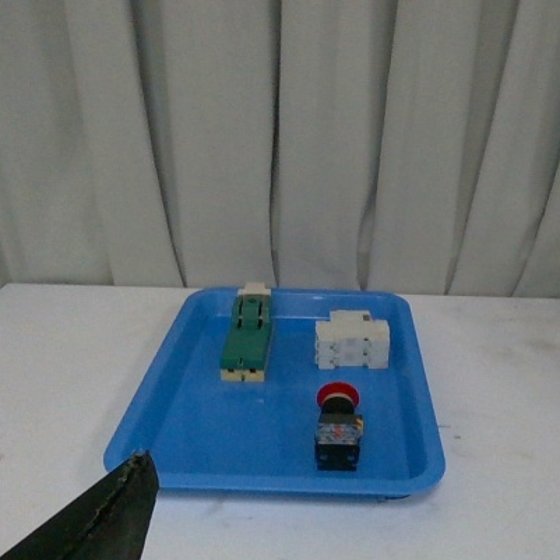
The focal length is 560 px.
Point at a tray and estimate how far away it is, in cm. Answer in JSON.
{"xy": [197, 448], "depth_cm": 47.4}
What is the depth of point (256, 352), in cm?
55.3
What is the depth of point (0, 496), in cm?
42.7
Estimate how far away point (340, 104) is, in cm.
58.5
